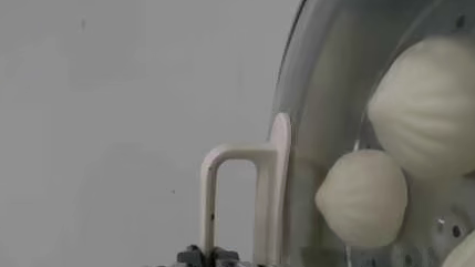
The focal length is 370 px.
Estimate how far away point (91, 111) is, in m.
0.52
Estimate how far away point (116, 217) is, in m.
0.55
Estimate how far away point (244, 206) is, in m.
0.54
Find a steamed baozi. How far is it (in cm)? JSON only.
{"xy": [443, 104], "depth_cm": 17.4}
